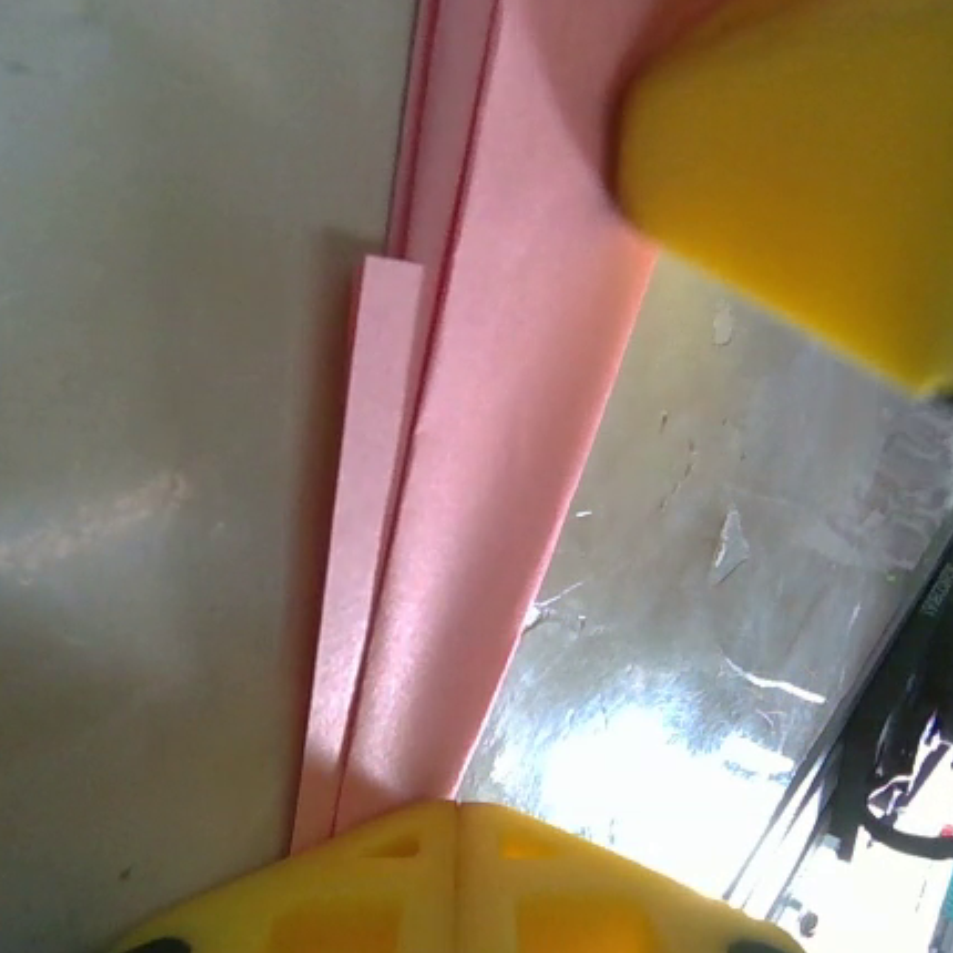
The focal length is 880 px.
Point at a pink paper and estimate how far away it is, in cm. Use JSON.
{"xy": [386, 306], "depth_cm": 6.9}
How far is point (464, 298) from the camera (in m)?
0.075
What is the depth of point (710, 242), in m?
0.084
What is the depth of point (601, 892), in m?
0.072
